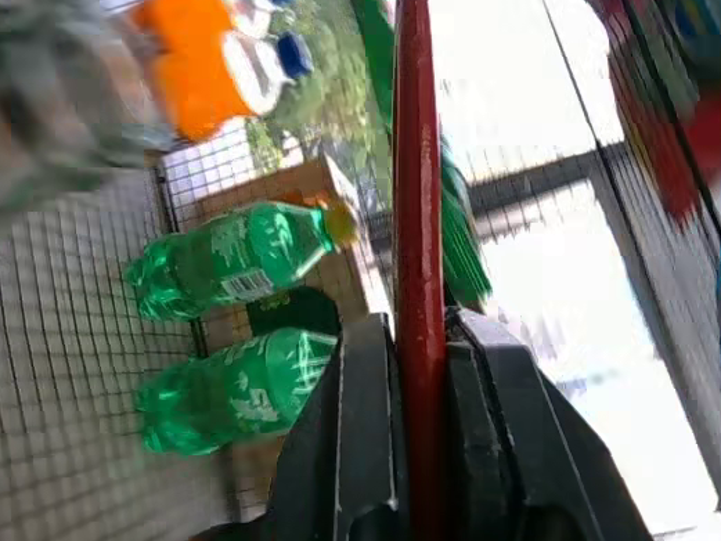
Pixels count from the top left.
The distance from the camera to point (169, 32) is 38 centimeters.
Point (151, 187) lies at roughly 43 centimeters from the camera.
Point (170, 429) sits deeper in the scene than point (712, 57), by 8 centimeters.
